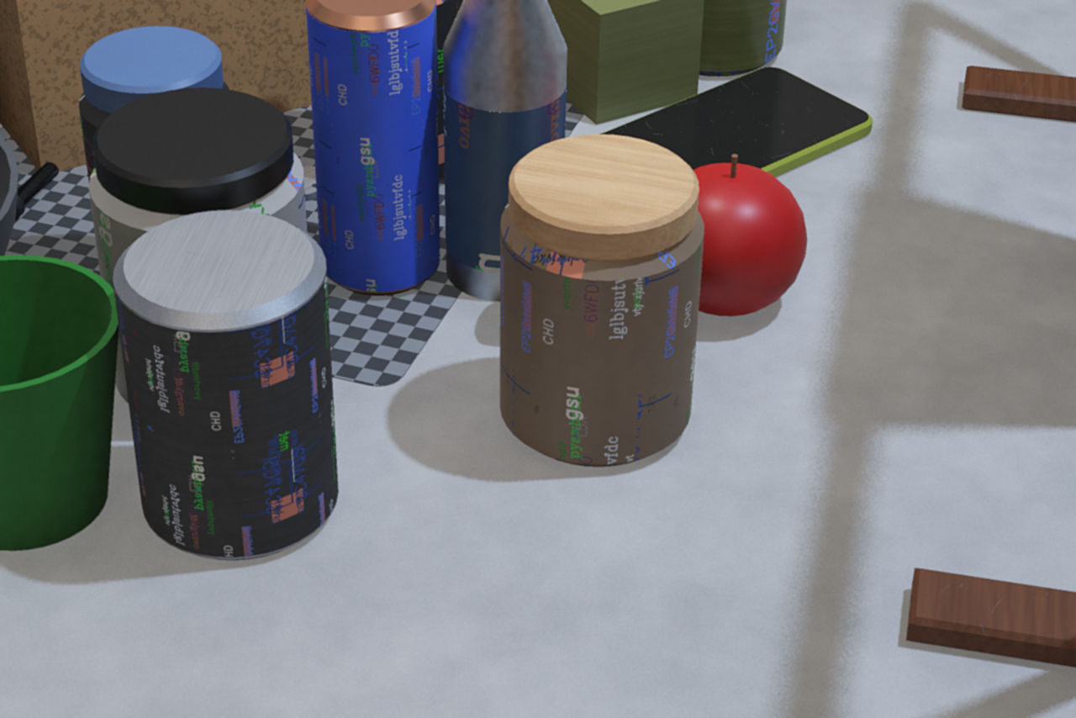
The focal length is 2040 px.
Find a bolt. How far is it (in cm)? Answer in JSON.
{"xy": [34, 186], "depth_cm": 94.5}
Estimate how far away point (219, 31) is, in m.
0.979
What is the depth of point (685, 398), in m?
0.794
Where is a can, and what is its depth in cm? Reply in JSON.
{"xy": [376, 141], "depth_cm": 84.0}
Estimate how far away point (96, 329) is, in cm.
75.7
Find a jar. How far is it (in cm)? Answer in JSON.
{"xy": [599, 299], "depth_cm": 74.2}
